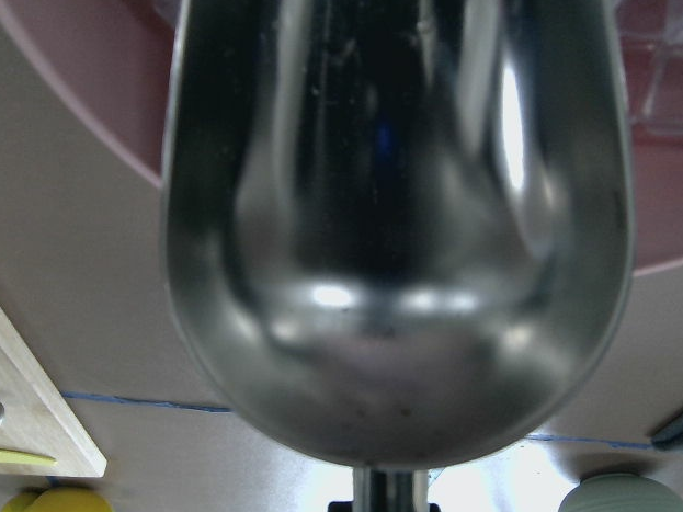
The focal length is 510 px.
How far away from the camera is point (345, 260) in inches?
3.73

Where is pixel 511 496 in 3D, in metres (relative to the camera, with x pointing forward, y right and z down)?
(0.559, 0.188, 0.266)

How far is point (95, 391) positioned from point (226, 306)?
1.147 ft

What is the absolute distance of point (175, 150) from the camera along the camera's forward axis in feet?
0.347

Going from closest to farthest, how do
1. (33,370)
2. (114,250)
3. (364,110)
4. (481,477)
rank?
(364,110) → (114,250) → (33,370) → (481,477)

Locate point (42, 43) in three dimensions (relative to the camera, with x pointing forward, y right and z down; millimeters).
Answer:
(98, -58, -41)

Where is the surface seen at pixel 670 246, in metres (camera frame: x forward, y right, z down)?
(0.126, 0.082, -0.002)

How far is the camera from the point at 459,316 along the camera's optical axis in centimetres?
9.6

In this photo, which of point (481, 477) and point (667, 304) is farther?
point (481, 477)

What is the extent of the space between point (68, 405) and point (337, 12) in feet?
1.395

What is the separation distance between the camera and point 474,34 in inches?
3.54

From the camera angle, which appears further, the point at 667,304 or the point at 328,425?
the point at 667,304

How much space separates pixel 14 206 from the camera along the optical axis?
0.252 meters

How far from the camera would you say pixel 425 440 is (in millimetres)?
103

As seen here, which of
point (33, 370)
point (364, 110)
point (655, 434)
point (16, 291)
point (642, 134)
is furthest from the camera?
point (655, 434)

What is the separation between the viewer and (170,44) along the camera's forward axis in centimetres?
12.5

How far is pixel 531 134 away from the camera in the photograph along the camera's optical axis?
9.7cm

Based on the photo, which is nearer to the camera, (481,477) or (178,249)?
(178,249)

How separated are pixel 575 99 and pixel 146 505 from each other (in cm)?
66.5

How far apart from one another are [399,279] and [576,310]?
4.0 cm

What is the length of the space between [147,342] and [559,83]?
0.314 m

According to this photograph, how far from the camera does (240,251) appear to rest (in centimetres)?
10.0
